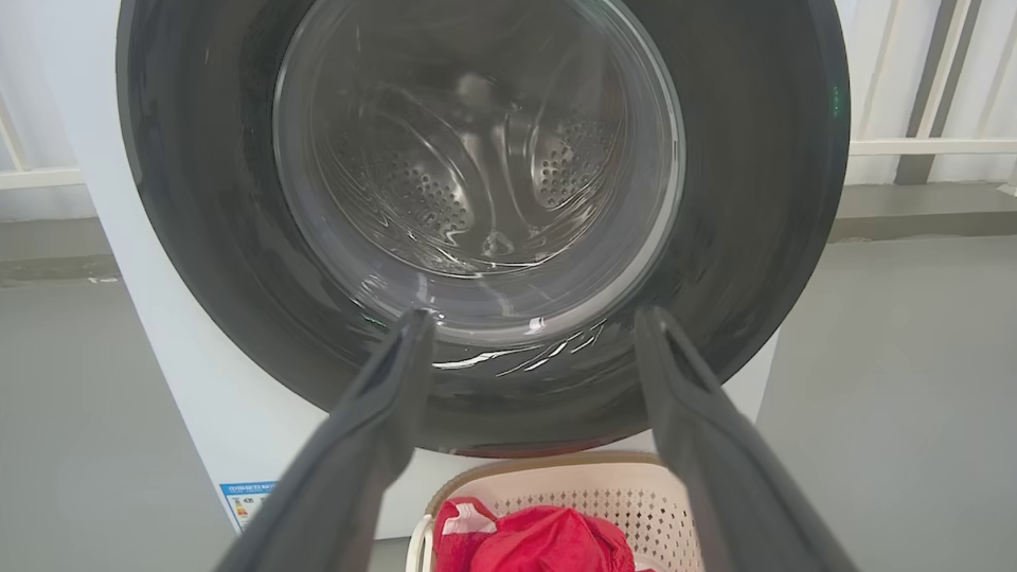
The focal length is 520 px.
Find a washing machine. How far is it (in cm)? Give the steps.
Location: (450, 90)
Edge pixels: (94, 203), (836, 203)
Apparent size = 836 - 94 = 742 px
True size ~ 53.1 cm
Distance from the camera = focal length * true size / apparent size = 520 * 53.1 / 742 = 37.2 cm
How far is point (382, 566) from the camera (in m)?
0.567
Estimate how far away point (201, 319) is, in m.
0.435
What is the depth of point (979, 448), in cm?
70.7
